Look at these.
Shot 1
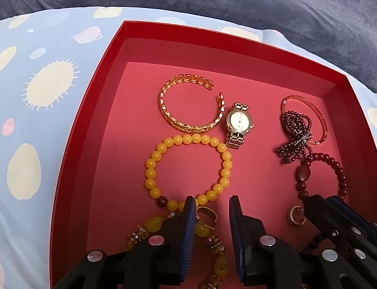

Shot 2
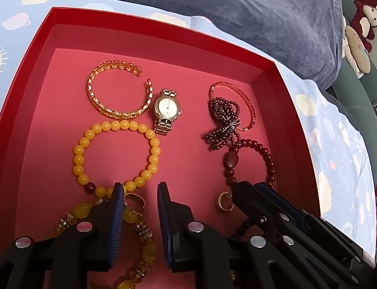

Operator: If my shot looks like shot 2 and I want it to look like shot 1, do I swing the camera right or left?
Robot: Left.
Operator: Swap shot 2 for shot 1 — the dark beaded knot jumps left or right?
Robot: Right.
